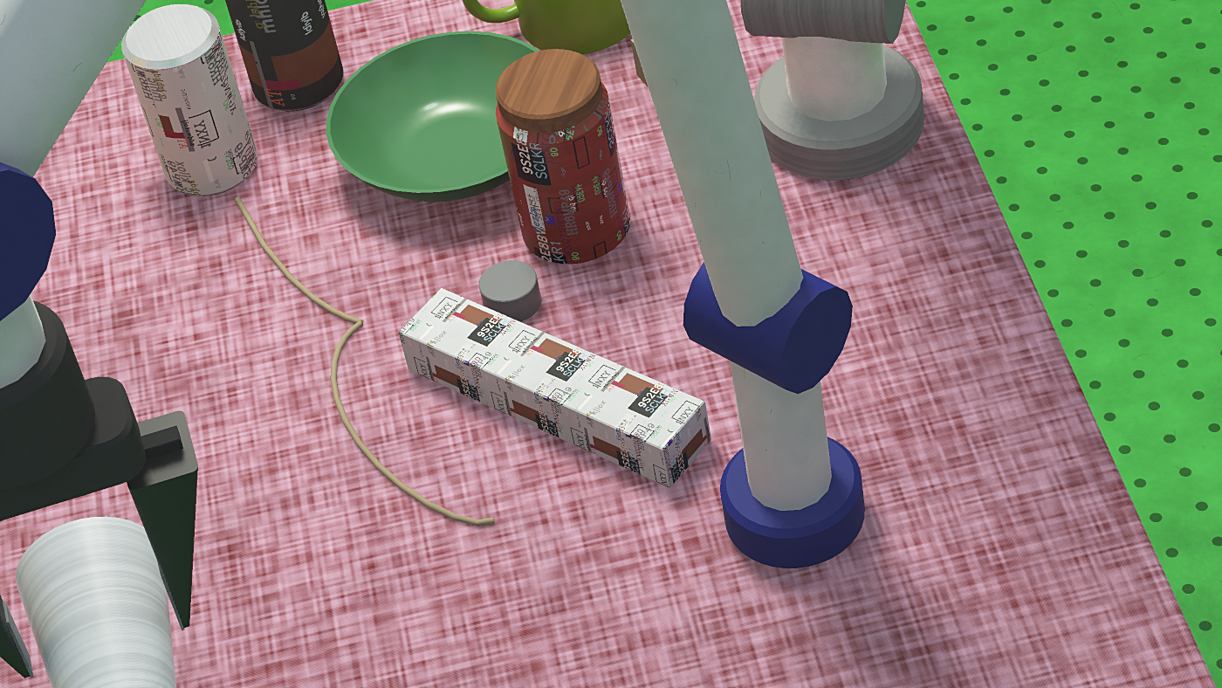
What distance separates the can at (190, 99) from the camera? A rough figure will do. 6 ft
How far is the cylinder at (511, 289) from where the picture was taken? A rough figure will do. 6 ft
How far is the jar at (562, 156) from me, looking through this camera? A rough figure will do. 6 ft
Depth of pixel (957, 162) from the viewer? A rough figure will do. 6 ft
How far from the camera would you say pixel (844, 17) is? A rough figure will do. 6 ft
What's the z-distance of pixel (849, 558) from the camera? A rough figure will do. 5 ft
